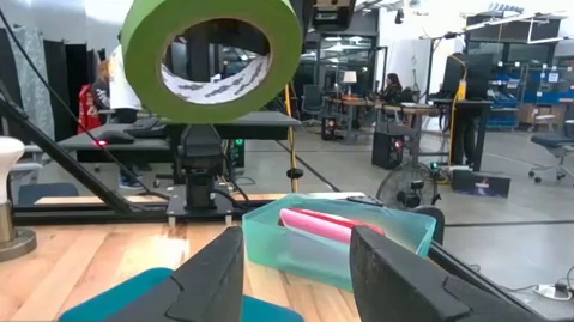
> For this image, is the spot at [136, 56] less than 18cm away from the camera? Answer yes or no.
No
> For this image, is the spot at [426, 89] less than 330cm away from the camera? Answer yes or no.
No
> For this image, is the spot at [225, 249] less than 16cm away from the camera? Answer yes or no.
Yes
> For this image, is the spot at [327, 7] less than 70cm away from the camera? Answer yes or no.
Yes
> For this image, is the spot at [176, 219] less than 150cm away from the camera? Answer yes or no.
Yes
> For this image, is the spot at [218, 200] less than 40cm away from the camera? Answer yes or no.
No
